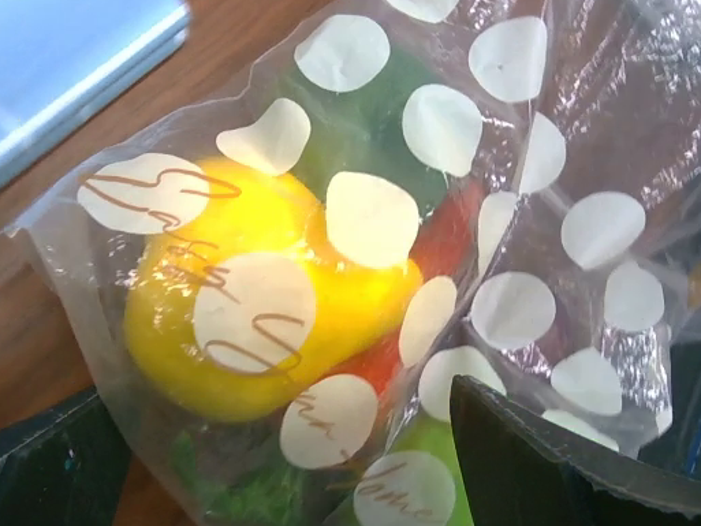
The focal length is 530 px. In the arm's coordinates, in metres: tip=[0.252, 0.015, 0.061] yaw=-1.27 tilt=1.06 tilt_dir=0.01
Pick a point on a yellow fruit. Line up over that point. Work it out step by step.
Yellow fruit: pixel (237, 312)
Spot straight below the gripper: (295, 388)
Offset right in the image ≈ -0.025 m
Offset up in the image ≈ 0.017 m
Image right, in the arm's axes = (cos(yaw), sin(yaw)) = (cos(-1.27), sin(-1.27)) = (0.296, -0.955)
Image up, in the arm's axes = (-sin(yaw), cos(yaw)) = (0.955, 0.296)
Move = offset right · image right + offset up · image up = -0.025 · (0.296, -0.955) + 0.017 · (0.955, 0.296) = (0.009, 0.029) m
Target = tip + move = (0.252, 0.015) + (0.009, 0.029) = (0.261, 0.044) m
Length of the move = √(0.009² + 0.029²) = 0.030 m
Already lined up (within 0.02 m)? 0.030 ≥ 0.02, so no
